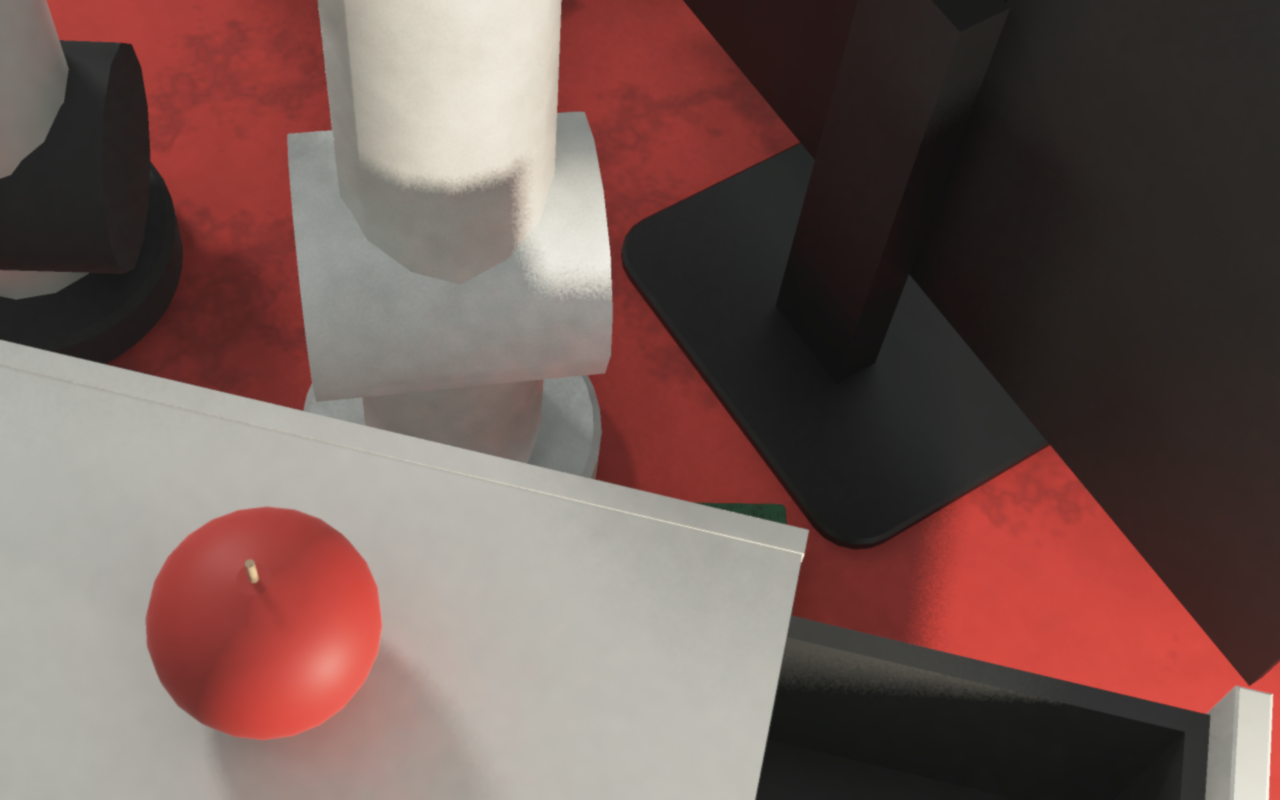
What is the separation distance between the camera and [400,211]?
25.73 inches

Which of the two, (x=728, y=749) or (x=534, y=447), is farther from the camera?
(x=534, y=447)

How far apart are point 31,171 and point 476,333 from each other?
9.42 inches

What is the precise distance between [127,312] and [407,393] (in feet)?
0.652

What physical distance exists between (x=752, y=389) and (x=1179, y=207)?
11.65 inches

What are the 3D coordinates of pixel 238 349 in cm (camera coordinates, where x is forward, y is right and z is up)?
(91.0, -20.5, 2.6)

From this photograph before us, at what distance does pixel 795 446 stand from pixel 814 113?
0.165 metres

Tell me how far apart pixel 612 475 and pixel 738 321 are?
10.9 centimetres

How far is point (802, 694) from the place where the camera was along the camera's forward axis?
0.631 meters

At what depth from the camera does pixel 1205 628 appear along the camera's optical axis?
0.773 m

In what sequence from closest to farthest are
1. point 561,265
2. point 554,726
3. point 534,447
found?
point 554,726 < point 561,265 < point 534,447

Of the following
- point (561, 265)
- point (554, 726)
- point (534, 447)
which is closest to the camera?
point (554, 726)

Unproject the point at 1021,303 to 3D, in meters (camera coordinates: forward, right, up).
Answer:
(0.782, 0.167, 0.042)

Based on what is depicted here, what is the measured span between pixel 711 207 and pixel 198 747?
0.516 m

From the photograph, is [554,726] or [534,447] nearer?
[554,726]

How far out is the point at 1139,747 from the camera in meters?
0.606

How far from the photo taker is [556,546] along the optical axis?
564 millimetres

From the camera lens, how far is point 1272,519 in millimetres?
697

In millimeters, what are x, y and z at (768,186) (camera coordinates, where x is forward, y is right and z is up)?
(976, 70, 117)

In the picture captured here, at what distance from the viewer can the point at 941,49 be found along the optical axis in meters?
0.699

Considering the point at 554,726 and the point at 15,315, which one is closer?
the point at 554,726

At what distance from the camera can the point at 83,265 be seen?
0.833 metres

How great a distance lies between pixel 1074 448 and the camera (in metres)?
0.799
